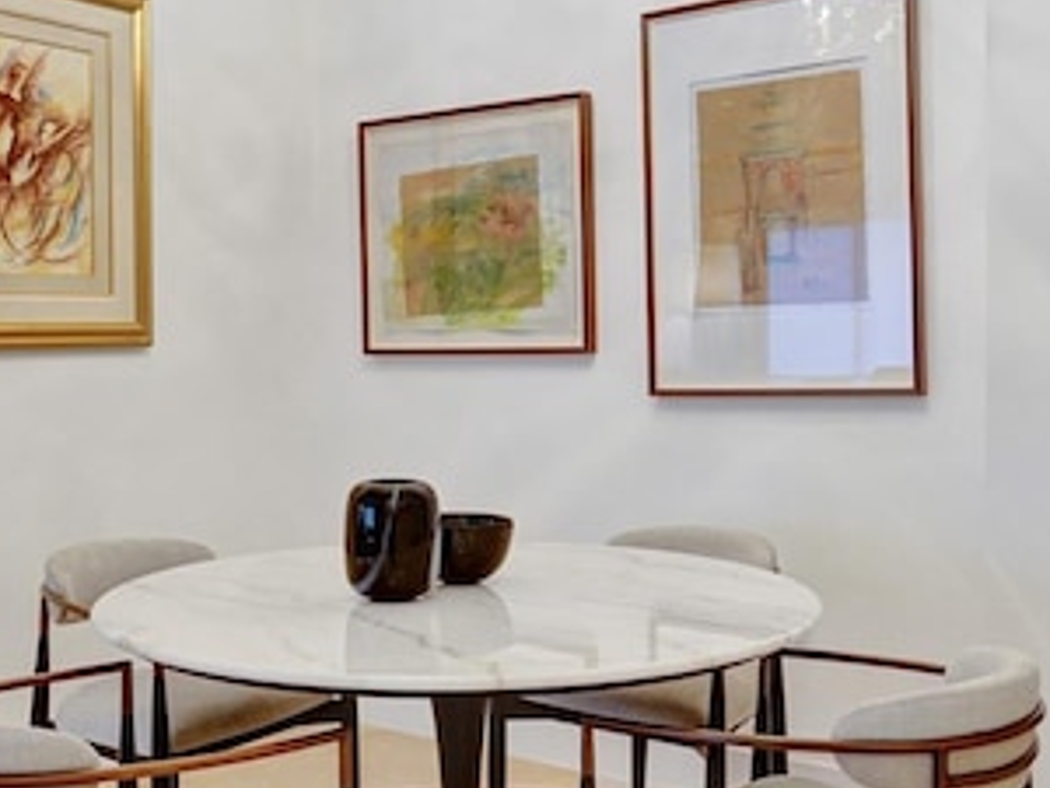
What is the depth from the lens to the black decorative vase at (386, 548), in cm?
205.5
